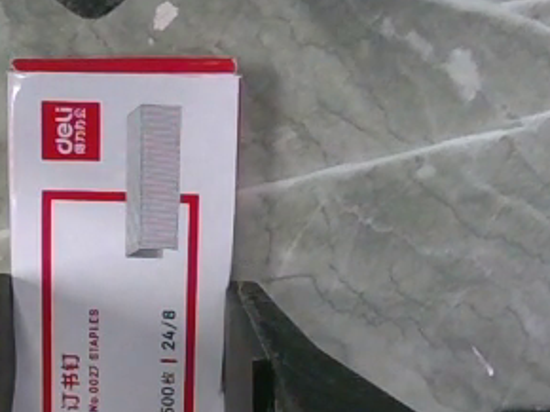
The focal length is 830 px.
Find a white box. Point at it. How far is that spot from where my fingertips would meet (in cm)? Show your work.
Where the fingertips would meet: at (125, 299), depth ≈ 14.9 cm
White box: at (116, 304), depth ≈ 14.2 cm
Forward = object depth - fingertip depth = 14.2 - 14.9 = -0.7 cm
Right of the fingertips ≈ -0.1 cm
Down from the fingertips ≈ 0.0 cm
Total distance = √(forward² + right² + down²) = √((-0.7)² + (-0.1)² + 0.0²) = 0.7 cm
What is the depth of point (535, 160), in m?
0.15
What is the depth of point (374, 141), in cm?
14.9
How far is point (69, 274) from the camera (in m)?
0.14
